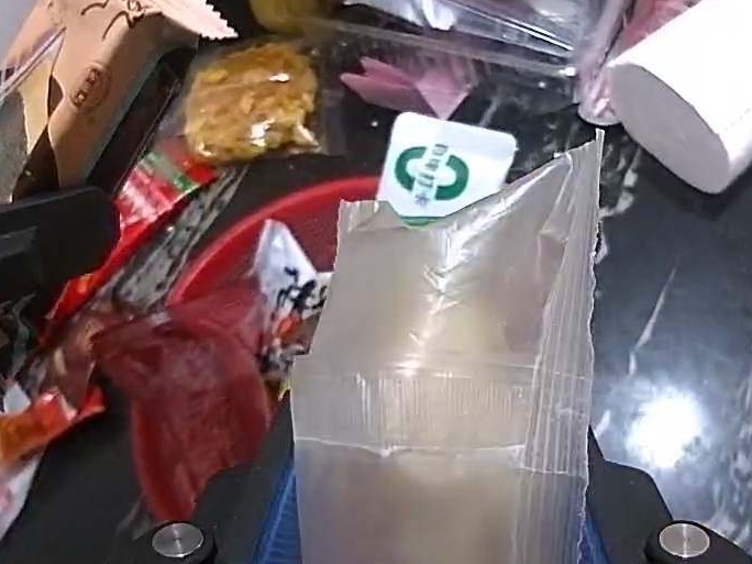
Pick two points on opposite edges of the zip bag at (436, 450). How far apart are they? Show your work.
Actual size ≈ 3.9 cm
Opposite edges: (294, 445), (587, 457)
Size in the image = √((587 − 294)² + (457 − 445)²) = 293 px
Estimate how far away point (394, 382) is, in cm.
8.4
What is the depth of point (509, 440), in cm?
7.9
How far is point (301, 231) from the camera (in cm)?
29.4
